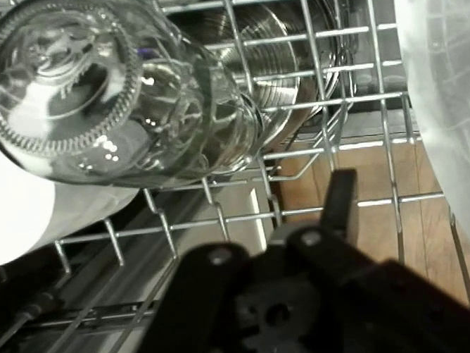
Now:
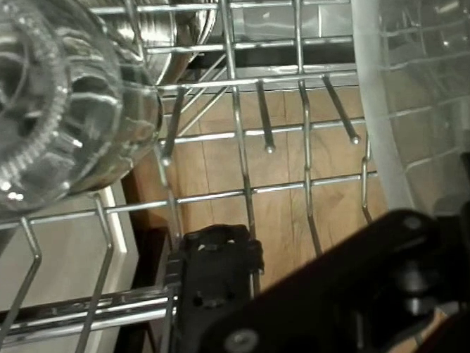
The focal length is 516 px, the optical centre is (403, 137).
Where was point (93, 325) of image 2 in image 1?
hidden
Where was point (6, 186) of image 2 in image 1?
[93, 159]
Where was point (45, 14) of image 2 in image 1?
[125, 28]
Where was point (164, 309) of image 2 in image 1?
hidden
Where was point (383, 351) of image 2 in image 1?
on the gripper
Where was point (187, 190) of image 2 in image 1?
hidden
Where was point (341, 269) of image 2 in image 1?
on the gripper
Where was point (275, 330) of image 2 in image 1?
on the gripper
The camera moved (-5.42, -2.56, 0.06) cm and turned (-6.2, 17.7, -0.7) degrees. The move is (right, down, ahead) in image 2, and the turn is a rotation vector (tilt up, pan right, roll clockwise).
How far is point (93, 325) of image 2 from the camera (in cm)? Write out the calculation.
In image 1: hidden, so can't triangulate
Depth by eye ≈ 29.7 cm
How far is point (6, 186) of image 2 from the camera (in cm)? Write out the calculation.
In image 1: (93, 159)
Lens distortion: small
Corrected for the turn = (93, 159) rotated by (6.2, -17.7, 0.7) degrees = (-185, 95)
Parallax in x = -185 - 6 = -191 px
Pixels from centre = -185 - 403 = -588 px
Depth = (focal length × move right - pixels from centre × move ahead) / parallax = (516 × (-5.42) - (-588) × 0.06) / (-191) = (-2796.72 - (-35.28)) / (-191) = -2761.44 / (-191) = 14.5 cm
